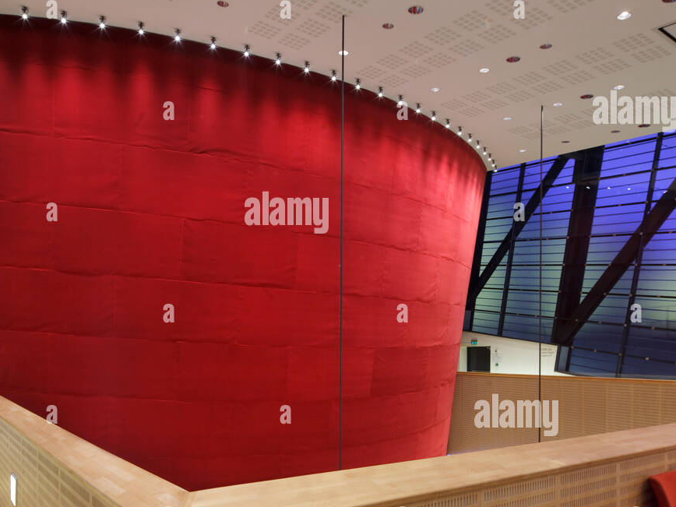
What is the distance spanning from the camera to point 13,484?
341cm

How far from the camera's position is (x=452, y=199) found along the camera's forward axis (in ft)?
37.2

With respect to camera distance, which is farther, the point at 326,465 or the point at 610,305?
the point at 610,305

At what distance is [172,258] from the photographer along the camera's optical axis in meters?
7.44

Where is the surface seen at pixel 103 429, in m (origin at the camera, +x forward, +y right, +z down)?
(7.00, -3.19, 2.39)

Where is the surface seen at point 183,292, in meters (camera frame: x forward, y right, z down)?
(7.50, -2.23, 0.56)

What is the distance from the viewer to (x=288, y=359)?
8.24 meters

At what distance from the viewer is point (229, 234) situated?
7806 mm

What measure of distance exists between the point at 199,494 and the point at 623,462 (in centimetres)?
298

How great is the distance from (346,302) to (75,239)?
4280mm

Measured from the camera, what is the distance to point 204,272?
301 inches

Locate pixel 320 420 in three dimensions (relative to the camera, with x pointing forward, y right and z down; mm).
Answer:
(8518, -296, 2657)

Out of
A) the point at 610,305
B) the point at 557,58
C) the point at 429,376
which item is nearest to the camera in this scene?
the point at 557,58

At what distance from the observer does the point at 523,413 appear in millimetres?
13762

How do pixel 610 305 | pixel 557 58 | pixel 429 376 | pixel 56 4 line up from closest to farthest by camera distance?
pixel 56 4, pixel 557 58, pixel 429 376, pixel 610 305

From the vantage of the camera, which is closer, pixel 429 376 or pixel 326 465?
pixel 326 465

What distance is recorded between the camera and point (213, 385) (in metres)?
7.66

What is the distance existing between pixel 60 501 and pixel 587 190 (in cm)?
1460

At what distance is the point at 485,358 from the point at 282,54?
36.7 ft

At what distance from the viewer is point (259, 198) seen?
26.4ft

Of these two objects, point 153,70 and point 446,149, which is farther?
point 446,149

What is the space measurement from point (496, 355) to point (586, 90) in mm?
8958

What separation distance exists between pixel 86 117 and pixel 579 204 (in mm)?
12315
